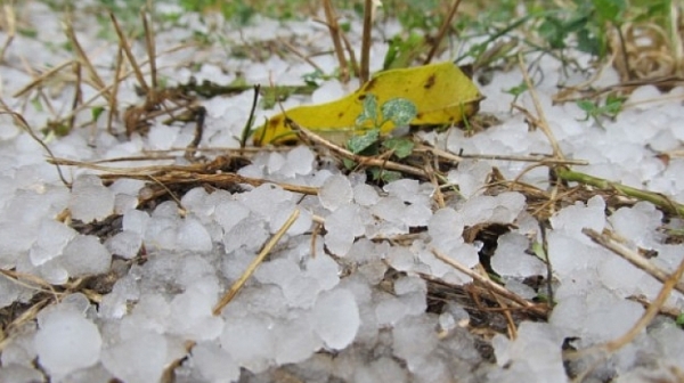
### 1 in: is the white ice pellet at x=66, y=342 wider than that? (Y/N)
N

### Of the two, the thin twig at x=491, y=285 and the dry grass straw at x=182, y=176, which one is farther back?
the dry grass straw

### Hey, which is nearer the camera, the yellow leaf at x=410, y=84 or the white ice pellet at x=66, y=342?
the white ice pellet

